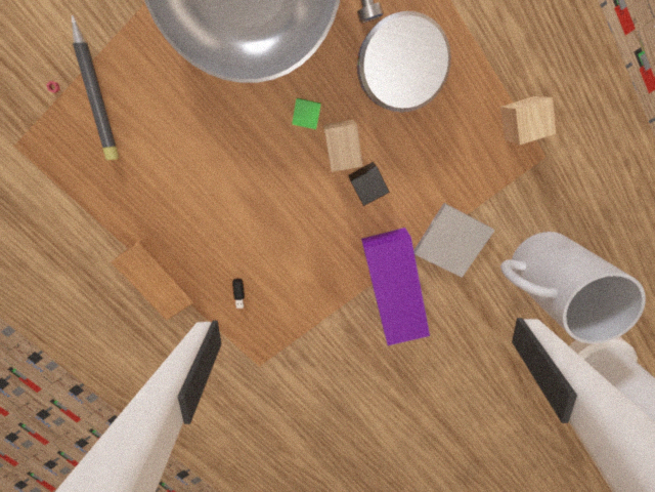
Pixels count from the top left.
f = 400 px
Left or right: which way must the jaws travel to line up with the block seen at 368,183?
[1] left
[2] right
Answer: [2] right
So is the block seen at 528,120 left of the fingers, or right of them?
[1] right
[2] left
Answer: [1] right
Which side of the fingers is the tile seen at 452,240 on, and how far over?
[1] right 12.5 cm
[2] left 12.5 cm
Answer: [1] right 12.5 cm
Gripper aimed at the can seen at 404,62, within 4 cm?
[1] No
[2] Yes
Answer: [1] No
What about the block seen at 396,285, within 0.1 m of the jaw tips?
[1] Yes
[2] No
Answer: [2] No
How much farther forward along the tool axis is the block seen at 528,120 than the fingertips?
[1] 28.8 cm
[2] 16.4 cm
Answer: [1] 28.8 cm
